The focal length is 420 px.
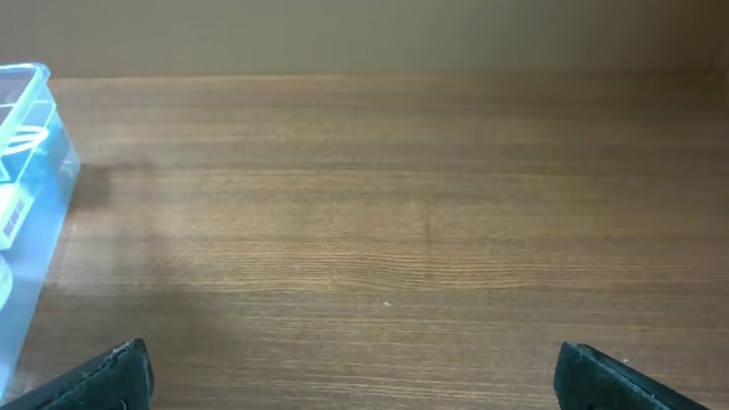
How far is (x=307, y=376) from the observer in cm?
25.3

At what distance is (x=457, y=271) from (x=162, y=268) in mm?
223

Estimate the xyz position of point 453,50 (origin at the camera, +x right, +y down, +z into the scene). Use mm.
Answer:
(123, -213, 581)

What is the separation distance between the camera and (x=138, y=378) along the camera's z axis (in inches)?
3.48

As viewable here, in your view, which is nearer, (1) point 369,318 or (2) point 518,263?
(1) point 369,318

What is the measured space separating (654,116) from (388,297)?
0.425 metres

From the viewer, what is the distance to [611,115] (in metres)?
0.505

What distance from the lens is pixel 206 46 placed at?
57.1 cm

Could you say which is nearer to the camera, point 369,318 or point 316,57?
point 369,318

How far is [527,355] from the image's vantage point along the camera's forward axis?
26.3 cm

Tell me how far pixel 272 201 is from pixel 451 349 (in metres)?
0.201

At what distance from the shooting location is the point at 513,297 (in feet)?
0.977

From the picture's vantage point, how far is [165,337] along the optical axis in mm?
273

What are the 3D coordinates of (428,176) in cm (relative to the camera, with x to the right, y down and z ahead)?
(6.2, -2.8, 40.9)

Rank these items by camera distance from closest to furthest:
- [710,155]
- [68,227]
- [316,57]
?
1. [68,227]
2. [710,155]
3. [316,57]

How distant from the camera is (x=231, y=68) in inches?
23.26

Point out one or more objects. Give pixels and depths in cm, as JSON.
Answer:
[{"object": "table", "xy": [447, 208], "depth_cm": 37.1}]

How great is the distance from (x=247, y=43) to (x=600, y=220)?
0.476 meters
